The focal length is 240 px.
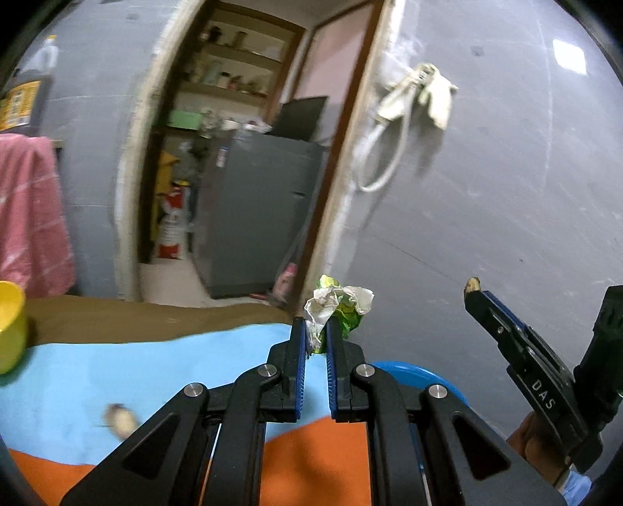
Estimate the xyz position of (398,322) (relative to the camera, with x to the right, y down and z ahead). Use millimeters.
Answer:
(295, 206, 772)

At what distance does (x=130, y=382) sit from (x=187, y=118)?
5.574 ft

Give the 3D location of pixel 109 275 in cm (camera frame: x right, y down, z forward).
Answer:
(-59.5, 3.9, 50.9)

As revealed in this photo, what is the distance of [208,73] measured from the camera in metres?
1.26

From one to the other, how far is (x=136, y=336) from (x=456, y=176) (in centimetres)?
82.1

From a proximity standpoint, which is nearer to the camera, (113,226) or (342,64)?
(113,226)

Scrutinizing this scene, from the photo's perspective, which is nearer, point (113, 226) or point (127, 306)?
point (127, 306)

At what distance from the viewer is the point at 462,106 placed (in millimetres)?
531

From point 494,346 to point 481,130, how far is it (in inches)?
24.60

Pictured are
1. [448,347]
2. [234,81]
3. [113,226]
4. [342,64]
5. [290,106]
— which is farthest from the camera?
[234,81]

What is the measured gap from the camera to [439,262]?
655 mm

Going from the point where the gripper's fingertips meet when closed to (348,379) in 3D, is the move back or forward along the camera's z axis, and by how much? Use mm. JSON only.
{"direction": "back", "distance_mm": 58}

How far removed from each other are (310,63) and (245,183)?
4.042ft

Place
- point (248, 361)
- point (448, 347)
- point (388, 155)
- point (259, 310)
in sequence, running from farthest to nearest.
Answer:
point (388, 155) → point (448, 347) → point (259, 310) → point (248, 361)

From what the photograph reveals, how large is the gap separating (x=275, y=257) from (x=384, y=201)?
64.8 cm

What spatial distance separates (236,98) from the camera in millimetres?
1519

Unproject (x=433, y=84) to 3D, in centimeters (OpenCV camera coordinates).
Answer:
(38.0, -56.1, 52.5)

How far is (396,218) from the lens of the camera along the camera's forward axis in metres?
0.79

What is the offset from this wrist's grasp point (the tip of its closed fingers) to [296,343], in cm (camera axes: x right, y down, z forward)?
(-0.7, -0.1, -3.7)

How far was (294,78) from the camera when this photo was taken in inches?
58.58

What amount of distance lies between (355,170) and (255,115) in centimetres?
147.8

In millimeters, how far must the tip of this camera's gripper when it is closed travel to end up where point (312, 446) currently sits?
129

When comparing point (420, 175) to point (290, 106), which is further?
point (290, 106)

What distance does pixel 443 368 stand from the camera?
0.61m

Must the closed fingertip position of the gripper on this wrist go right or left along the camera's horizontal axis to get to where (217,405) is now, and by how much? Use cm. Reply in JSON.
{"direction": "left", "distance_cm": 3.1}

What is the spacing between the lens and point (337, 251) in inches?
36.84

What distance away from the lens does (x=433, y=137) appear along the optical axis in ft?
2.12
